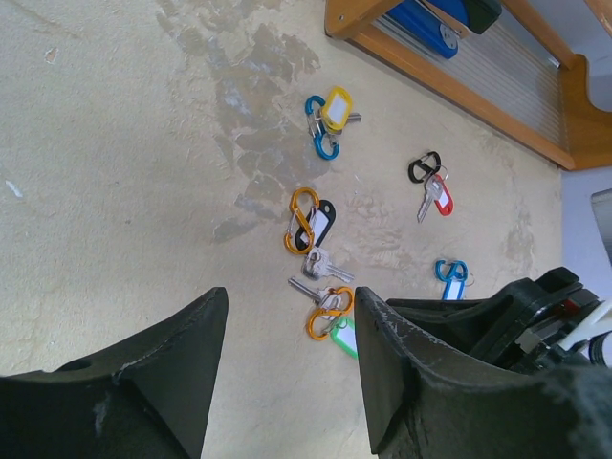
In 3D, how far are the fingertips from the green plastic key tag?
Approximately 165 millimetres.

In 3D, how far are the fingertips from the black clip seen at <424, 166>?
Approximately 271 millimetres.

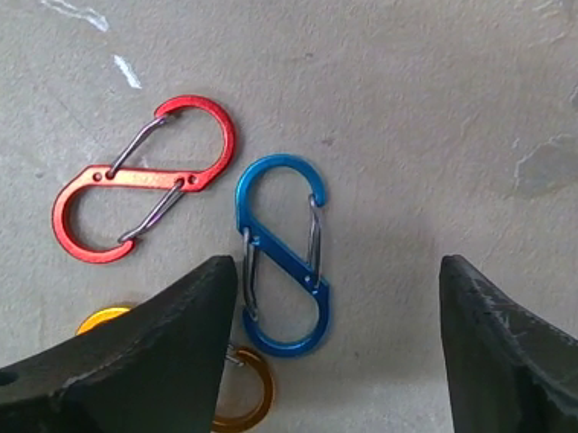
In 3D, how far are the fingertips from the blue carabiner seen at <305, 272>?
Approximately 9 millimetres.

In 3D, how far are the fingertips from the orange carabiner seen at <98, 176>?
Approximately 63 millimetres.

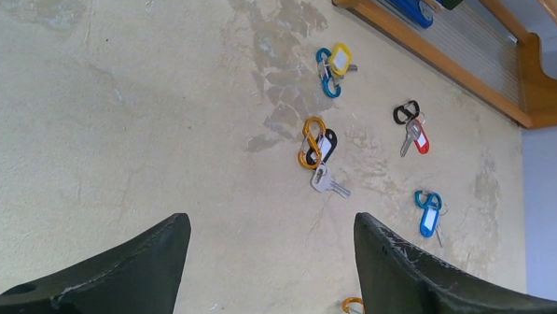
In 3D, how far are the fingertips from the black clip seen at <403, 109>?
Approximately 338 millimetres.

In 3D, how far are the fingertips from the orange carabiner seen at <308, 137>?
Approximately 201 millimetres.

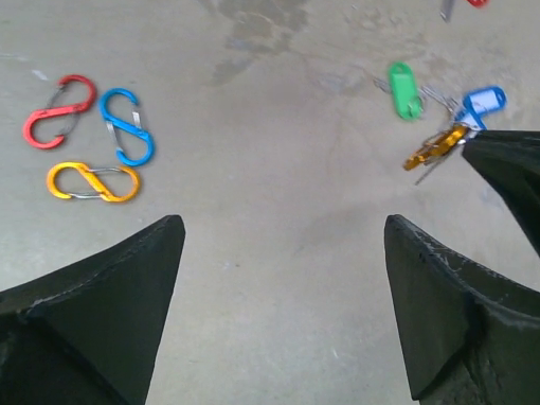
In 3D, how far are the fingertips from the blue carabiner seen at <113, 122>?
Approximately 165 millimetres.

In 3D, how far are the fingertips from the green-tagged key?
Approximately 221 millimetres.

